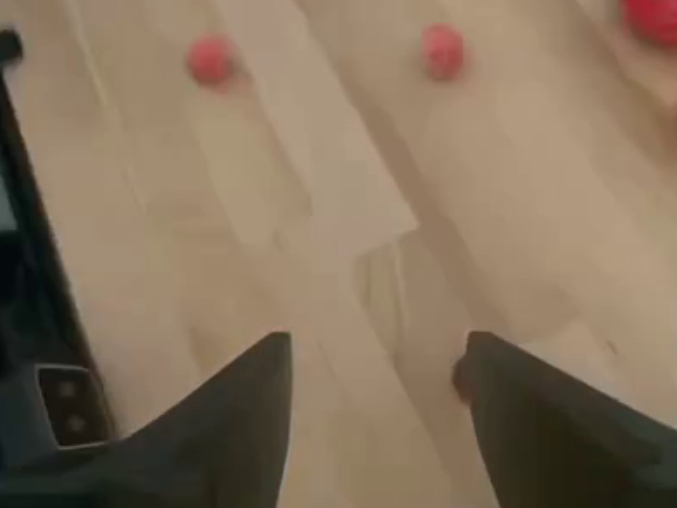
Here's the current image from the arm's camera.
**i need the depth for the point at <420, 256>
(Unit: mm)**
290mm.

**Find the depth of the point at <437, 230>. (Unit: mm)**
292mm.

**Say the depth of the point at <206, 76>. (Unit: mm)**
336mm.

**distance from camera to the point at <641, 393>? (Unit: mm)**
259mm.

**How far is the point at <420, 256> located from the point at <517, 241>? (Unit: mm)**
49mm.

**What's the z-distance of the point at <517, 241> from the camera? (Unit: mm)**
285mm.

